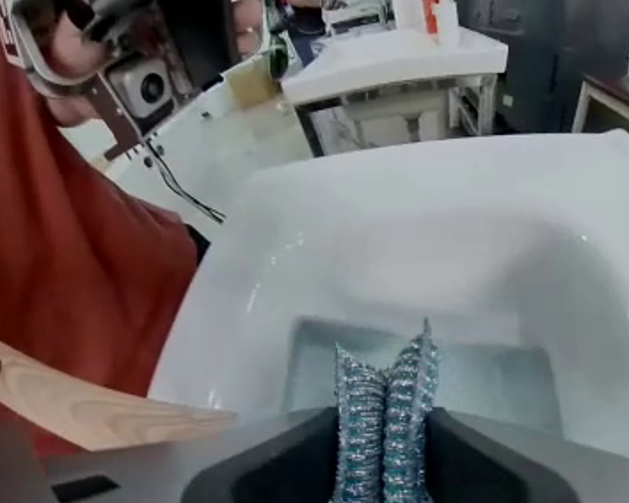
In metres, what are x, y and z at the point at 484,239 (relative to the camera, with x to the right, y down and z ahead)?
(0.128, -0.012, 0.179)

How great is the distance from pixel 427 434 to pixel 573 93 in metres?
0.99

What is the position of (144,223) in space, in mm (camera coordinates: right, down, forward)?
(-207, -37, 322)

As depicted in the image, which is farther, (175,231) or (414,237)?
(175,231)

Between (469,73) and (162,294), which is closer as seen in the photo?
(162,294)

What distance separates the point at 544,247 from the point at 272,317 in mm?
205

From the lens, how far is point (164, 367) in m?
0.18

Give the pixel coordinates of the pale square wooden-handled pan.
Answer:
(482, 361)

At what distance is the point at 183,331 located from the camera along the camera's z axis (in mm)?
196

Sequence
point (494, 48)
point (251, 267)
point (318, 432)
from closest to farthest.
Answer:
point (318, 432), point (251, 267), point (494, 48)

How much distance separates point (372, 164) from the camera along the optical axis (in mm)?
251

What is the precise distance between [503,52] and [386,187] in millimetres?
508

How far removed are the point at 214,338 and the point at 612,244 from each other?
0.29 metres

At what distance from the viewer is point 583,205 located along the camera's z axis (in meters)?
0.14

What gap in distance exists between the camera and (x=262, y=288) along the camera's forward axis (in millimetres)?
206

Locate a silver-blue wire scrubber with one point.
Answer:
[393,441]

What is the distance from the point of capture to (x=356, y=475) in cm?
7.2

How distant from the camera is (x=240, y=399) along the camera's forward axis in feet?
0.49

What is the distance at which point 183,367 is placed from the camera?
17.6 centimetres
